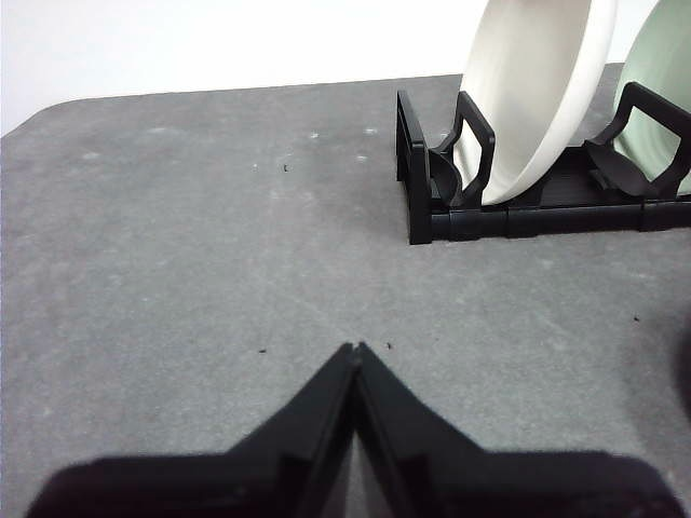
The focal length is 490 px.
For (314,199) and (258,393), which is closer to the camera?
(258,393)

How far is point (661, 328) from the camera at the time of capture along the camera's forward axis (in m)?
0.28

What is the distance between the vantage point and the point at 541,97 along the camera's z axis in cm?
33.9

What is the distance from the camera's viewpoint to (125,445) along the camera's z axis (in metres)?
0.23

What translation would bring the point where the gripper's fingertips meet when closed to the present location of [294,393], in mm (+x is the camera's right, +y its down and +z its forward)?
(-32, 40, 132)

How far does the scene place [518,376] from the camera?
258 mm

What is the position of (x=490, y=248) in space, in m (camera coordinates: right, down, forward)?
(0.098, -0.008, 0.351)

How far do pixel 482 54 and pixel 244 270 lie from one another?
273 millimetres

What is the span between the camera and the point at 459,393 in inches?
9.86

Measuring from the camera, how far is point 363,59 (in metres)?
0.69

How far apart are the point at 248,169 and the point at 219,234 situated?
11.6 centimetres

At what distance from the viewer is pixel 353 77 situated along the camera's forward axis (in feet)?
2.29

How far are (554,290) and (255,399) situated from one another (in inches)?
7.64

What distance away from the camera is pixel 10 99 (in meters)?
0.69

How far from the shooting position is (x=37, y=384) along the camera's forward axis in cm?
26.8

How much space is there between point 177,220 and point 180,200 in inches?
1.46

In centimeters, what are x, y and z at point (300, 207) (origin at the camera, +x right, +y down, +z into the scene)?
(-4.5, -4.4, 41.3)

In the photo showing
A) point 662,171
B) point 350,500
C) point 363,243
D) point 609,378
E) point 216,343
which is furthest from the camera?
point 662,171

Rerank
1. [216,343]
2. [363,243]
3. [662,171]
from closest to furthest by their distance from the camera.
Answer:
1. [216,343]
2. [363,243]
3. [662,171]

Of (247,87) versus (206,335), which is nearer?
(206,335)

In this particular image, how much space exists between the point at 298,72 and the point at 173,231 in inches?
15.42

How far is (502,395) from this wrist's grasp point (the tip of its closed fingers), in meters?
0.15

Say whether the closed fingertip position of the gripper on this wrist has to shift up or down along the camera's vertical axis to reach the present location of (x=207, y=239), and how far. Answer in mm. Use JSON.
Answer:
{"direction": "up", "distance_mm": 46}

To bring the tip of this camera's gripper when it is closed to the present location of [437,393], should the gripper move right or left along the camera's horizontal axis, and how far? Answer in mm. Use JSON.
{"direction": "right", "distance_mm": 42}

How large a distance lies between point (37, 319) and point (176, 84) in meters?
0.48

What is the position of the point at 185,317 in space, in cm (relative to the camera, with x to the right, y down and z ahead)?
(-10.5, 3.6, 30.6)

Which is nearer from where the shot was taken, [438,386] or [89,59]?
[438,386]
